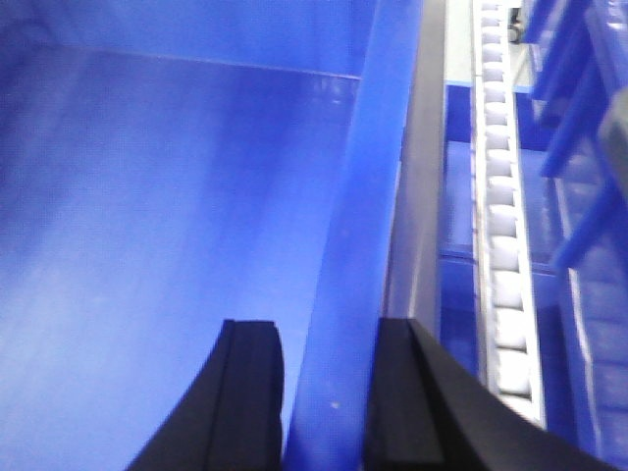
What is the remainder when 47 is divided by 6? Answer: The remainder is 5.
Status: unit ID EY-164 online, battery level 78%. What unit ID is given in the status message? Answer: EY-164
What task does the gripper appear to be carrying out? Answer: The gripper appears to be positioned at the rim of a container, possibly to grasp it.
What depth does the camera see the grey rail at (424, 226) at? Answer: Approx. 33.5 centimeters
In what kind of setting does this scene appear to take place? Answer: It appears to be an industrial or warehouse-style workspace with plastic containers and a rail.
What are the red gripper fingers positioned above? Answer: The gripper fingers are black, not red.
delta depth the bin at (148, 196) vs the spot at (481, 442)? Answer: Approx. 24.1 centimeters
